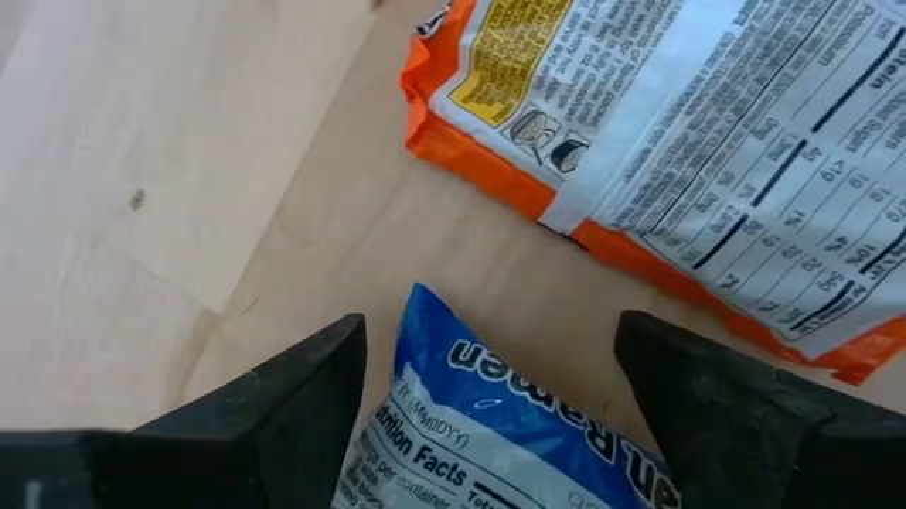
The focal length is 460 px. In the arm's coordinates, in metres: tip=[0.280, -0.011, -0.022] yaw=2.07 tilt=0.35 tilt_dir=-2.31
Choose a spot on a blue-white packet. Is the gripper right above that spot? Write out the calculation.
Blue-white packet: pixel (482, 433)
Where the gripper would land: (498, 338)
Error right in the image ≈ -0.002 m
Error up in the image ≈ -0.009 m
Image right, in the arm's axes = (cos(yaw), sin(yaw)) = (cos(2.07), sin(2.07)) = (-0.479, 0.878)
Image up, in the arm's axes = (-sin(yaw), cos(yaw)) = (-0.878, -0.479)
Move = error right * image right + error up * image up = -0.002 * (-0.479, 0.878) + (-0.009) * (-0.878, -0.479) = (0.009, 0.003) m
Goal = tip + move = (0.280, -0.011) + (0.009, 0.003) = (0.289, -0.008) m
Length of the move = sqrt(0.009^2 + 0.003^2) = 0.009 m
Lined up (within 0.02 m)? 0.009 < 0.02, so yes
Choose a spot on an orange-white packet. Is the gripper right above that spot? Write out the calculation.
Orange-white packet: pixel (666, 127)
Where the gripper would land: (498, 338)
Error right in the image ≈ 0.029 m
Error up in the image ≈ 0.043 m
Image right, in the arm's axes = (cos(yaw), sin(yaw)) = (cos(2.07), sin(2.07)) = (-0.479, 0.878)
Image up, in the arm's axes = (-sin(yaw), cos(yaw)) = (-0.878, -0.479)
Move = error right * image right + error up * image up = 0.029 * (-0.479, 0.878) + 0.043 * (-0.878, -0.479) = (-0.052, 0.005) m
Goal = tip + move = (0.280, -0.011) + (-0.052, 0.005) = (0.228, -0.006) m
Length of the move = sqrt((-0.052)^2 + 0.005^2) = 0.052 m
Lined up (within 0.02 m)? 0.052 >= 0.02, so no
